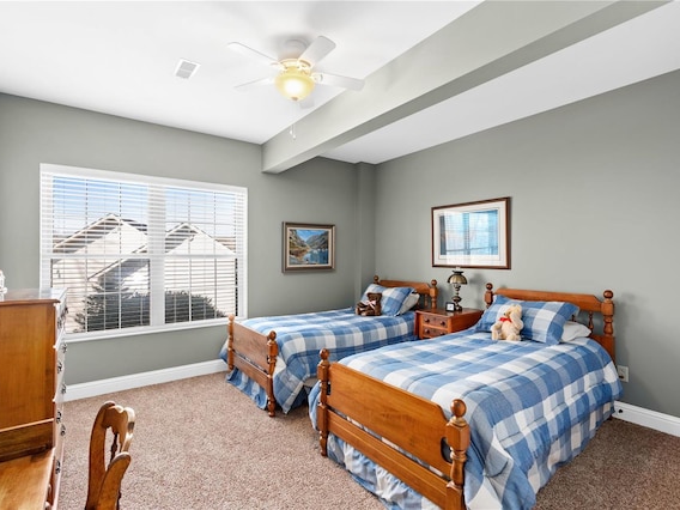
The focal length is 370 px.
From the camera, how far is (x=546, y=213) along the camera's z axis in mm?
3552

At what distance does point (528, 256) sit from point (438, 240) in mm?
1123

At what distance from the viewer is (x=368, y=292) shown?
184 inches

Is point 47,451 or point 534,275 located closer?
point 47,451

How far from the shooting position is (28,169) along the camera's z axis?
10.9ft

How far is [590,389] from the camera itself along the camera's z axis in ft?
8.68

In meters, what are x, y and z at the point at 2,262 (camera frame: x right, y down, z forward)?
(-2.87, 0.07, 3.23)

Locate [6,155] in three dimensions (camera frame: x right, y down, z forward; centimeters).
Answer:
(-286, -86, 325)

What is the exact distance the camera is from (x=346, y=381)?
2.43 meters

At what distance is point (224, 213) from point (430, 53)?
295 cm

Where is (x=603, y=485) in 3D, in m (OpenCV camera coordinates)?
(1.57, 1.37, 2.20)

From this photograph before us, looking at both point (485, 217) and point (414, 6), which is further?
point (485, 217)

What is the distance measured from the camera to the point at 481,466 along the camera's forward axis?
175 centimetres

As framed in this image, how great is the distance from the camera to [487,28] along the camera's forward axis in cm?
199

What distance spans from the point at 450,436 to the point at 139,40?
2941 mm

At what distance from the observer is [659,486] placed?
2188 mm

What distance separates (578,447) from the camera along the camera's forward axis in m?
2.54

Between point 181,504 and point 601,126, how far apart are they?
414cm

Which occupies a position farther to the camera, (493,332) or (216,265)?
(216,265)

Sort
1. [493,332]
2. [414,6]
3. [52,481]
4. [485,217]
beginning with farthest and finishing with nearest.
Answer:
[485,217]
[493,332]
[414,6]
[52,481]

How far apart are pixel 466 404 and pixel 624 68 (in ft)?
8.95

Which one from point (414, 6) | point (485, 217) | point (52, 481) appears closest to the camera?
point (52, 481)

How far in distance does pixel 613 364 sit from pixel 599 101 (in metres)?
2.21
